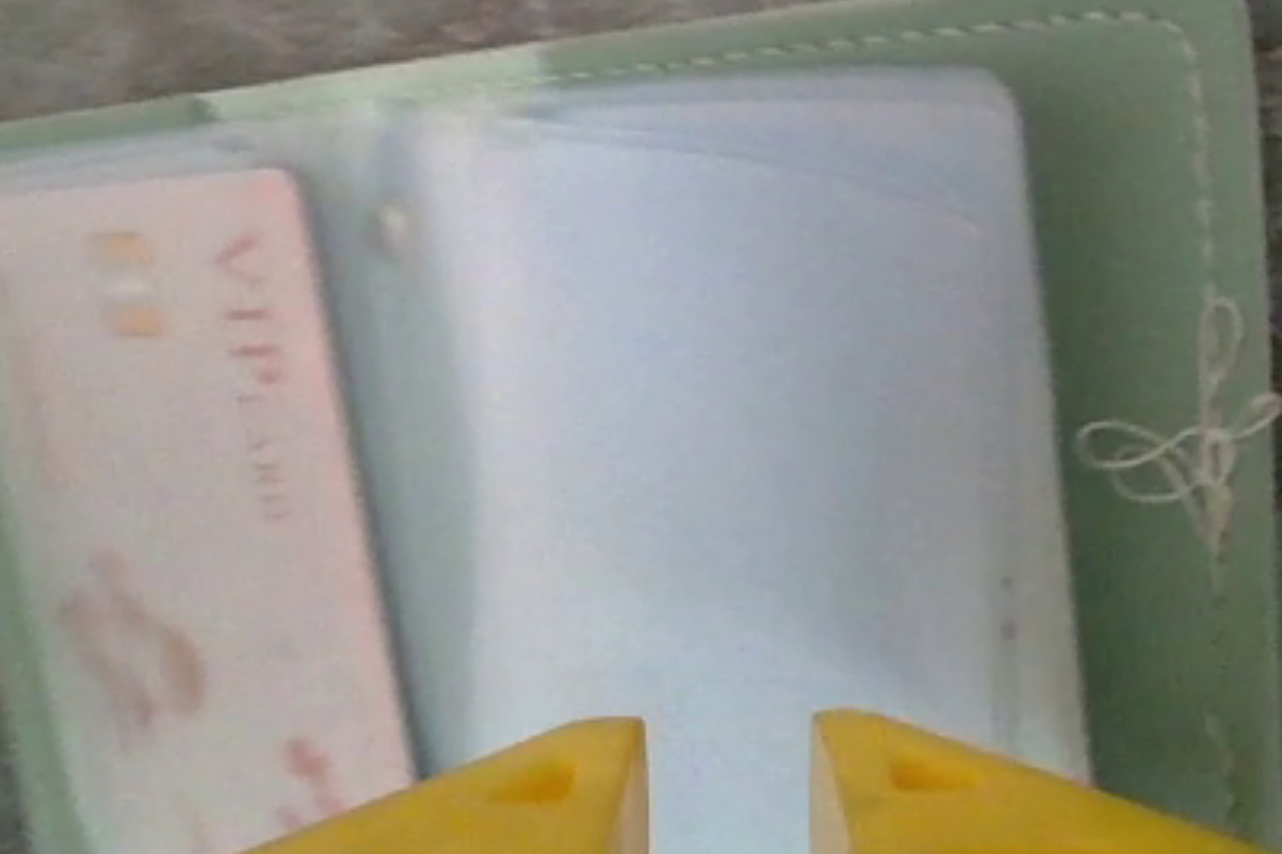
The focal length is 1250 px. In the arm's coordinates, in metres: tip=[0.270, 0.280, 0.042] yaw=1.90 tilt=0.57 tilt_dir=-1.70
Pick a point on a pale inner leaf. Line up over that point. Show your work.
Pale inner leaf: pixel (708, 372)
Where the gripper would land: (790, 700)
Error right in the image ≈ -0.006 m
Error up in the image ≈ 0.028 m
Image right, in the arm's axes = (cos(yaw), sin(yaw)) = (cos(1.90), sin(1.90)) = (-0.323, 0.946)
Image up, in the arm's axes = (-sin(yaw), cos(yaw)) = (-0.946, -0.323)
Move = error right * image right + error up * image up = -0.006 * (-0.323, 0.946) + 0.028 * (-0.946, -0.323) = (-0.025, -0.015) m
Goal = tip + move = (0.270, 0.280) + (-0.025, -0.015) = (0.245, 0.265) m
Length of the move = sqrt((-0.025)^2 + (-0.015)^2) = 0.029 m
Lined up to begin with (within 0.02 m)? 0.029 >= 0.02, so no
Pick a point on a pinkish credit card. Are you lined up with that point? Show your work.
Pinkish credit card: pixel (164, 500)
Where the gripper would land: (790, 700)
Error right in the image ≈ -0.075 m
Error up in the image ≈ 0.004 m
Image right, in the arm's axes = (cos(yaw), sin(yaw)) = (cos(1.90), sin(1.90)) = (-0.323, 0.946)
Image up, in the arm's axes = (-sin(yaw), cos(yaw)) = (-0.946, -0.323)
Move = error right * image right + error up * image up = -0.075 * (-0.323, 0.946) + 0.004 * (-0.946, -0.323) = (0.020, -0.072) m
Goal = tip + move = (0.270, 0.280) + (0.020, -0.072) = (0.290, 0.208) m
Length of the move = sqrt(0.020^2 + (-0.072)^2) = 0.075 m
Lined up (within 0.02 m)? 0.075 >= 0.02, so no
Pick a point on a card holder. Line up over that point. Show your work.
Card holder: pixel (1139, 228)
Where the gripper would land: (790, 700)
Error right in the image ≈ 0.023 m
Error up in the image ≈ 0.040 m
Image right, in the arm's axes = (cos(yaw), sin(yaw)) = (cos(1.90), sin(1.90)) = (-0.323, 0.946)
Image up, in the arm's axes = (-sin(yaw), cos(yaw)) = (-0.946, -0.323)
Move = error right * image right + error up * image up = 0.023 * (-0.323, 0.946) + 0.040 * (-0.946, -0.323) = (-0.045, 0.009) m
Goal = tip + move = (0.270, 0.280) + (-0.045, 0.009) = (0.225, 0.289) m
Length of the move = sqrt((-0.045)^2 + 0.009^2) = 0.046 m
Lined up to begin with (within 0.02 m)? 0.046 >= 0.02, so no
